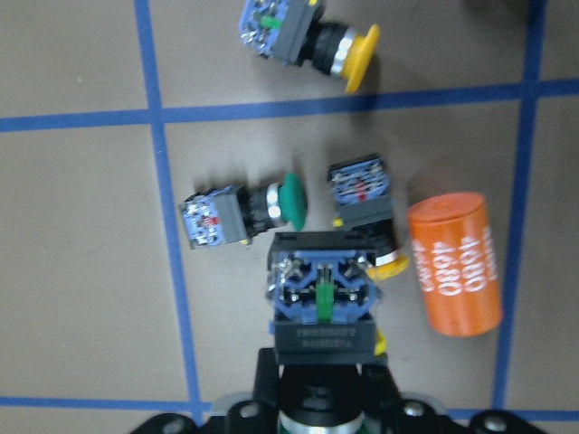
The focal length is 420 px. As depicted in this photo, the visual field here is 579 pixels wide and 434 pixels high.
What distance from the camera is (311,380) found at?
0.140 meters

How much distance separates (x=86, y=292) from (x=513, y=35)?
0.351 meters

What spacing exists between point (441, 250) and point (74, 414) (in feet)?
1.128

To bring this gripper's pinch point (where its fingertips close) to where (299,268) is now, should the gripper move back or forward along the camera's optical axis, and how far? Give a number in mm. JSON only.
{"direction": "back", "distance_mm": 25}

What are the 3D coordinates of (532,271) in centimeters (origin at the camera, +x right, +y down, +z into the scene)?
(16.5, 3.8, 28.9)

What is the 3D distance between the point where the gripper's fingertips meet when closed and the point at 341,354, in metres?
0.027

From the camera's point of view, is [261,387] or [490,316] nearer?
[261,387]

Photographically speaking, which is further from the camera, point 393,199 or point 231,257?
point 231,257

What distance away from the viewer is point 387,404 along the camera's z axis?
0.393 feet

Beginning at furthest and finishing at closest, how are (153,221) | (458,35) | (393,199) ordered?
(153,221) > (393,199) > (458,35)

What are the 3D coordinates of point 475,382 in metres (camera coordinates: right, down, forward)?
(0.138, 0.126, 0.317)

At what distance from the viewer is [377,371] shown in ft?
0.453

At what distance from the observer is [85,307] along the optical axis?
1.105 ft

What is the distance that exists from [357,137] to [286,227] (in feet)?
0.261

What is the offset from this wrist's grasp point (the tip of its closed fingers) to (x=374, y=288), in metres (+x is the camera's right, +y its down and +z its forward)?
(0.015, -0.035, -0.024)

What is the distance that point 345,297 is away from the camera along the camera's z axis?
0.447 ft

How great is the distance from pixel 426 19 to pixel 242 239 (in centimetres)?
17.7

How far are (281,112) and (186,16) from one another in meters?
0.085

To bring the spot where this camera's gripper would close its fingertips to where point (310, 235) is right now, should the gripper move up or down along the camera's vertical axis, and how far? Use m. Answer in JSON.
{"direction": "up", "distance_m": 0.051}

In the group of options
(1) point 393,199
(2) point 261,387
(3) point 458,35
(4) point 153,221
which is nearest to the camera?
(2) point 261,387

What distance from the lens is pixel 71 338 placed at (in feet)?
1.139

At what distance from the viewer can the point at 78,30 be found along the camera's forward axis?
278 mm

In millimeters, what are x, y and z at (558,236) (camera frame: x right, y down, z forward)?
(178, 13, 280)

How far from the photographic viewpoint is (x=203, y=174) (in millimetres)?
295

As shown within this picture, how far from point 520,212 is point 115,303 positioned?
306 millimetres

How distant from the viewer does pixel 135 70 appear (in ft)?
0.921
